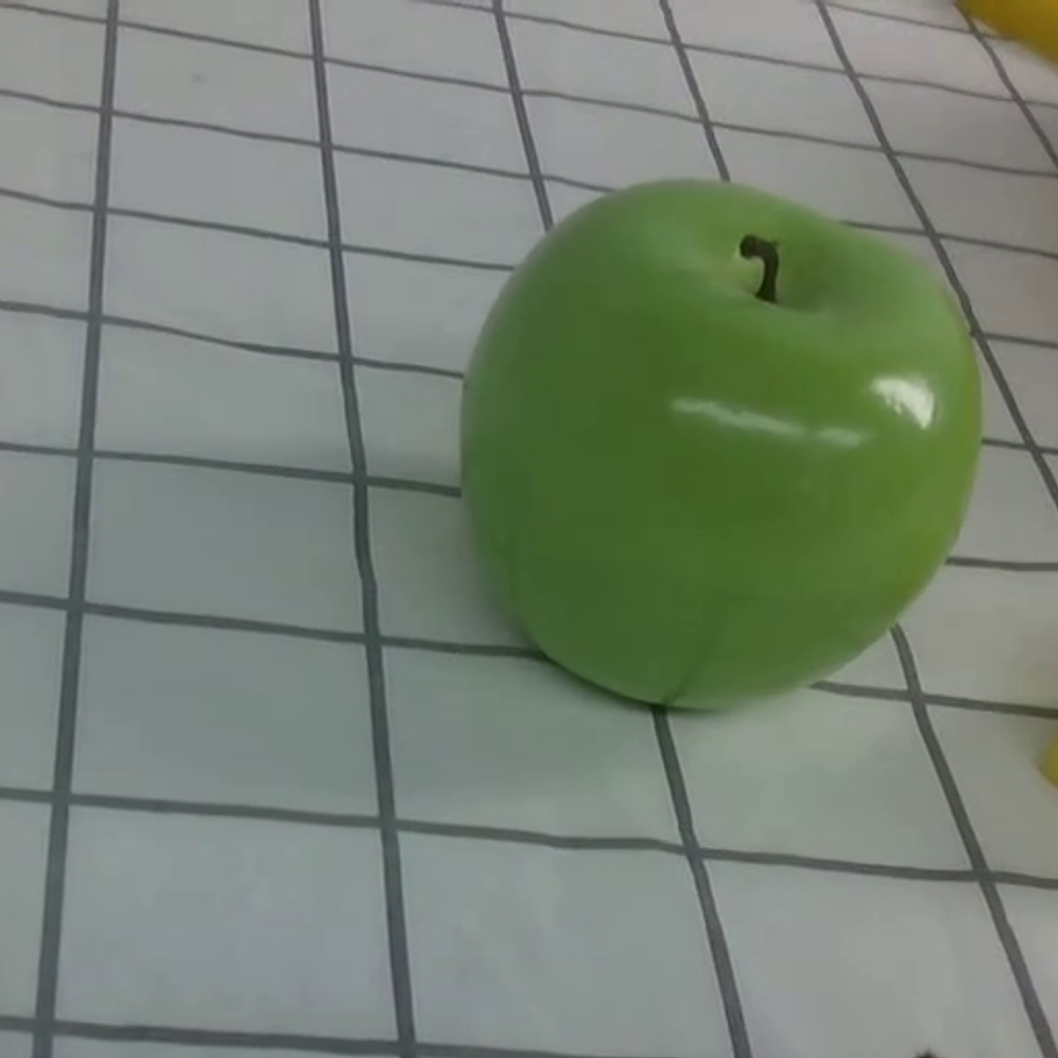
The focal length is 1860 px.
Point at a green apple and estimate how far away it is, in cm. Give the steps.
Location: (722, 357)
Edge pixels: (631, 697), (794, 205)
Span in the image = sqrt((794 - 631)**2 + (697 - 205)**2) = 518 px
Physical span ~ 7.7 cm
Distance = focal length * physical span / span in the image = 1860 * 7.7 / 518 = 27.6 cm
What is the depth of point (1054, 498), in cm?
36.8
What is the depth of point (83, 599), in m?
0.287
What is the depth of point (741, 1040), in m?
0.254
